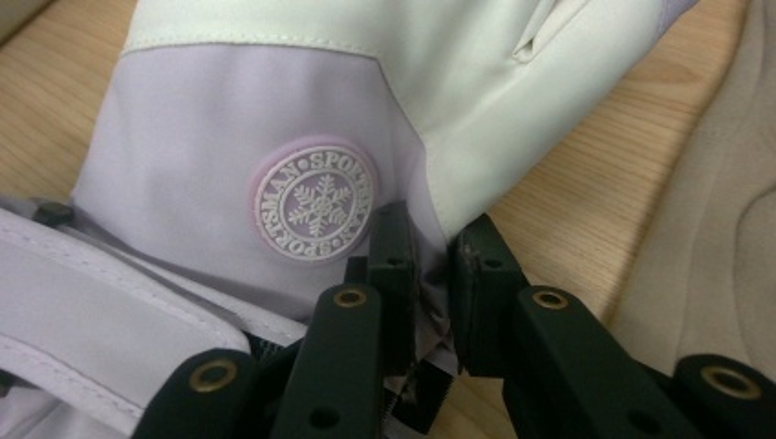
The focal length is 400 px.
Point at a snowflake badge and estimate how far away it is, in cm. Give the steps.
Position in the image: (313, 198)
Opposite edges: (255, 203), (372, 203)
Apparent size = 372 - 255 = 117 px
True size ≈ 2.5 cm
Distance from the camera = focal length · true size / apparent size = 400 · 2.5 / 117 = 8.5 cm
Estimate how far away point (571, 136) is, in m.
0.142
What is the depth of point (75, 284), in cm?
7.7
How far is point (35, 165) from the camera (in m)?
0.172
